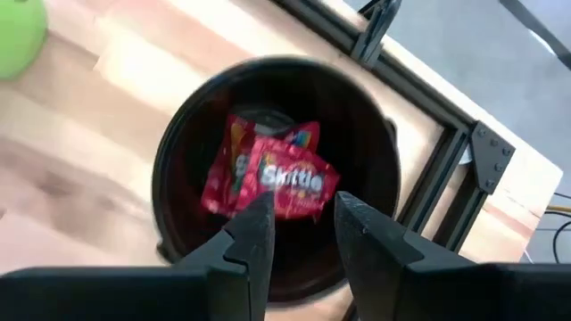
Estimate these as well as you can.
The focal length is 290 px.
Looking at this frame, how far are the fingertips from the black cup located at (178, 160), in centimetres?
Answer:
approximately 10.0 centimetres
